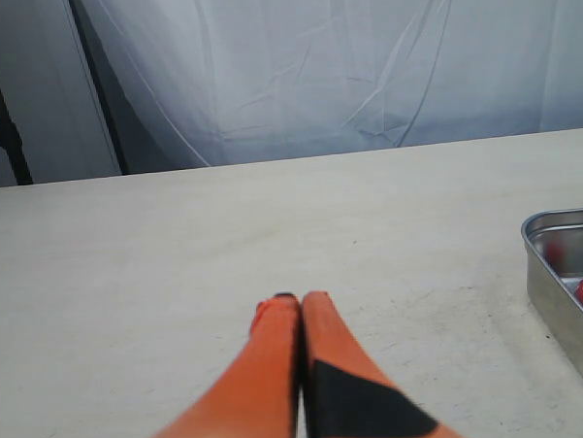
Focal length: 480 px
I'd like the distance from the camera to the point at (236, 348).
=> 38.0 centimeters
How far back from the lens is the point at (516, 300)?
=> 39.8 centimeters
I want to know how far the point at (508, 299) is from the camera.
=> 39.9 centimeters
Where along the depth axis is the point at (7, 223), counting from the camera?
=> 59.9 centimeters
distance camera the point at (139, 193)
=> 63.8 centimeters
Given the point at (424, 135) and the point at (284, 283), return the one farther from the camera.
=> the point at (424, 135)
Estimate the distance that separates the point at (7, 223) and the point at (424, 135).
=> 59.6 centimeters
